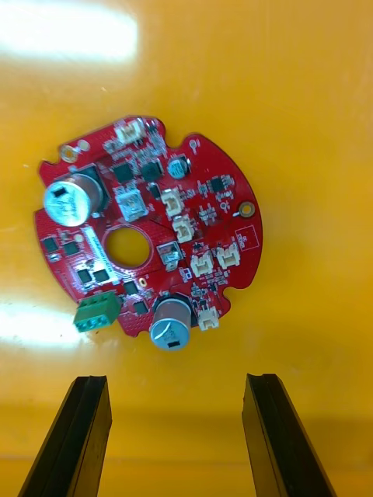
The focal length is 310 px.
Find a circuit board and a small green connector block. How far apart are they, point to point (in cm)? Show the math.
Circuit board: pixel (200, 223), depth: about 11.7 cm
Small green connector block: pixel (106, 307), depth: about 12.4 cm
Offset across the image: about 5.1 cm
Depth offset = 12.4 - 11.7 = 0.7 cm
Total distance = sqrt(offset across the image^2 + depth offset^2) = sqrt(5.1^2 + 0.7^2) = 5.1 cm
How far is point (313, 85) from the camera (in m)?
0.114
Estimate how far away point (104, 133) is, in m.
0.108
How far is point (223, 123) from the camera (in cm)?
11.7
